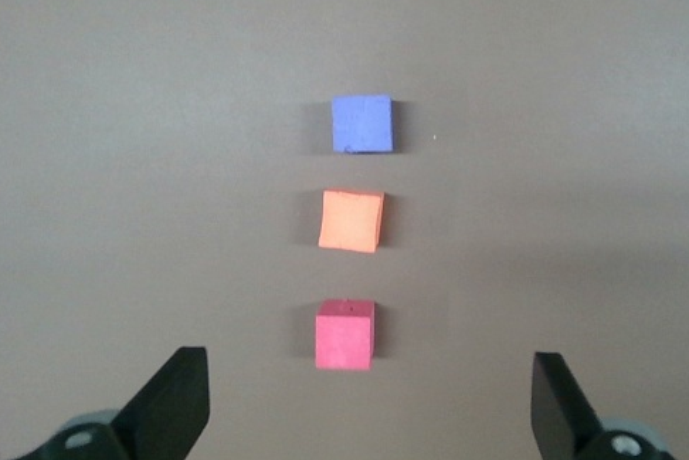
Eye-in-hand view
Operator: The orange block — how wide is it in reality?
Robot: Somewhere near 6.7 centimeters.
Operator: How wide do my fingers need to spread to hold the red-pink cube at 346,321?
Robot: That'd be about 6.2 centimeters.
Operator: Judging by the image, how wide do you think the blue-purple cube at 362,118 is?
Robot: 6.1 centimeters, roughly.
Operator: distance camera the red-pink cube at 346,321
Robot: 59.8 centimeters or so.
